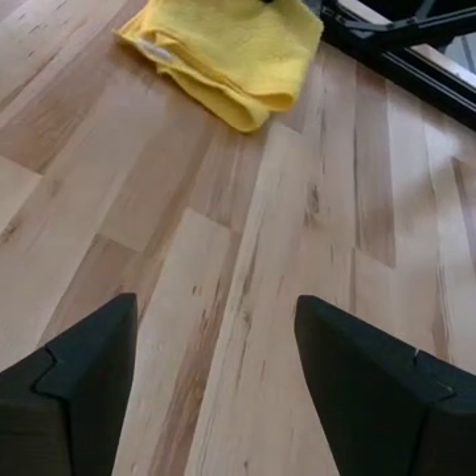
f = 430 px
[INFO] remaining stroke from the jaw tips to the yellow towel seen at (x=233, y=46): 320 millimetres
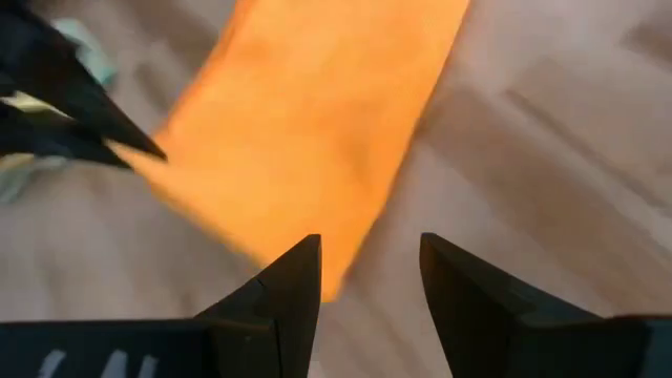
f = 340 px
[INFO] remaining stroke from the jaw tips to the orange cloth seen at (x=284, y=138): 121 millimetres
